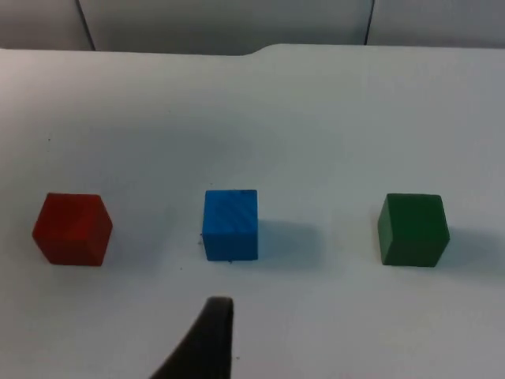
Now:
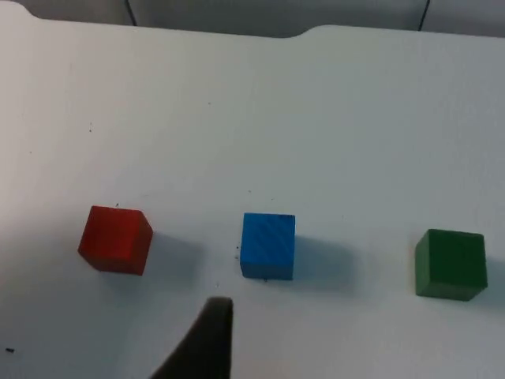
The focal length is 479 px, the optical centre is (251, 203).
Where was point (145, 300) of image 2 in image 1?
[104, 289]
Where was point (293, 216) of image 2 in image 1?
[254, 191]
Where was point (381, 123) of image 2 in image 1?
[335, 117]
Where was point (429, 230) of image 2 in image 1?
[388, 195]
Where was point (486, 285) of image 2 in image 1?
[448, 240]
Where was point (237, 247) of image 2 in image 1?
[200, 230]
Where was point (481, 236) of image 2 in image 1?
[439, 196]
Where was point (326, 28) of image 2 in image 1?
[277, 43]
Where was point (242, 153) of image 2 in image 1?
[203, 149]
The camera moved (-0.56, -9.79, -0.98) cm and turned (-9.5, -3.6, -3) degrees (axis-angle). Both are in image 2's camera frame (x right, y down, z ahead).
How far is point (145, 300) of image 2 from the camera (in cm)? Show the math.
Same point in image 1: (104, 289)
Lens distortion: small
With the camera's turn undone = (104, 289) rotated by (9.5, 3.6, 3) degrees = (136, 201)
Disparity in y = 201 - 300 = -99 px
Pixels from centre = 201 - 203 = -2 px
Depth = (focal length × move down - pixels from centre × move ahead) / disparity = (479 × (-9.79) - (-2) × (-0.98)) / (-99) = (-4689.41 - 1.96) / (-99) = -4691.37 / (-99) = 47.4 cm
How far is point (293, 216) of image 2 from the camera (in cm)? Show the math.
Same point in image 1: (254, 191)
Lens distortion: small
With the camera's turn undone = (254, 191) rotated by (9.5, 3.6, 3) degrees = (287, 111)
Disparity in y = 111 - 216 = -105 px
Pixels from centre = 111 - 203 = -92 px
Depth = (focal length × move down - pixels from centre × move ahead) / disparity = (479 × (-9.79) - (-92) × (-0.98)) / (-105) = (-4689.41 - 90.16) / (-105) = -4779.57 / (-105) = 45.5 cm
